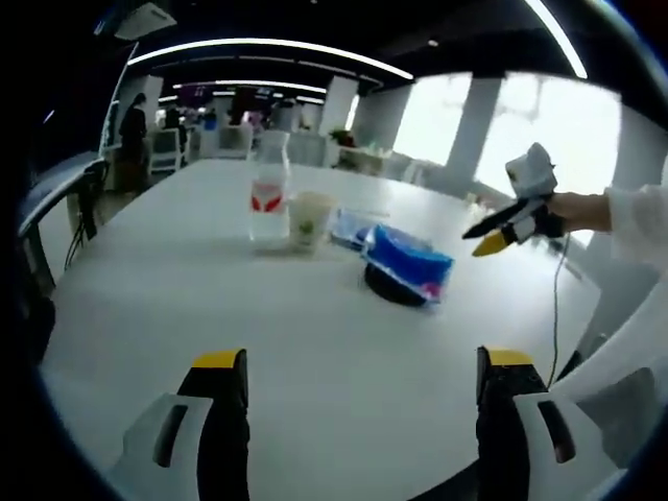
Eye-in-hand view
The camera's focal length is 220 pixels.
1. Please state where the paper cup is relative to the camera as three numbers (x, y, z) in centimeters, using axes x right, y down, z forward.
(-6.5, -6.9, 30.5)
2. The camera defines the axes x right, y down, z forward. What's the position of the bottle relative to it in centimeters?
(-12.4, -4.8, 30.2)
